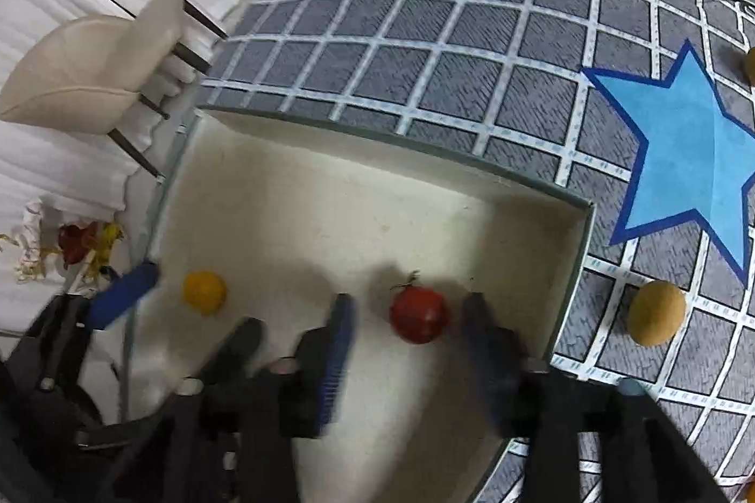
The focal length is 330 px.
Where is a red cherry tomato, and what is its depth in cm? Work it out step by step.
Position in the image: (418, 313)
Endpoints: (389, 313), (450, 316)
Size in pixels = √((450 − 389)² + (316 − 313)²) = 61 px
Actual size ≈ 2.3 cm
Depth = focal length × actual size / size in pixels = 330 × 2.3 / 61 = 12.4 cm
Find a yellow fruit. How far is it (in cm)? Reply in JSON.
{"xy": [204, 291], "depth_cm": 14.8}
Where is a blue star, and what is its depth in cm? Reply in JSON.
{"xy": [685, 153], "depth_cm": 11.4}
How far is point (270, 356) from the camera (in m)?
0.147
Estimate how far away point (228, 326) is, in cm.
15.7
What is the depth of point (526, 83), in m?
0.142
